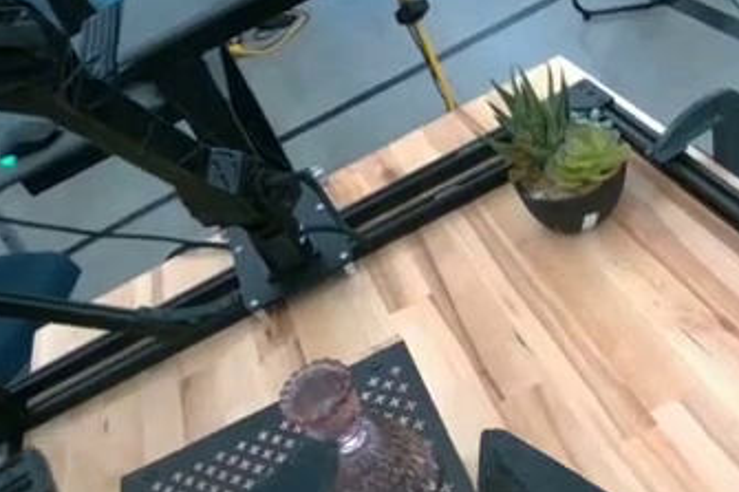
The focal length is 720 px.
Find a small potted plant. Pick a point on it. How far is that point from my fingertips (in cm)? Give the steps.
Where the fingertips would meet: pixel (416, 461), depth ≈ 10.9 cm
Small potted plant: pixel (561, 148), depth ≈ 64.0 cm
Ahead = object depth − fingertip depth = 64.0 − 10.9 = 53.1 cm
Right of the fingertips ≈ 18.2 cm
Down from the fingertips ≈ -18.9 cm
Straight-line distance = √(ahead² + right² + down²) = √(53.1² + 18.2² + (-18.9)²) = 59.2 cm
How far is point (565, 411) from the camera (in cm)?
55.4
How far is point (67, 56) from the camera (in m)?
0.502
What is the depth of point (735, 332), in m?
0.541
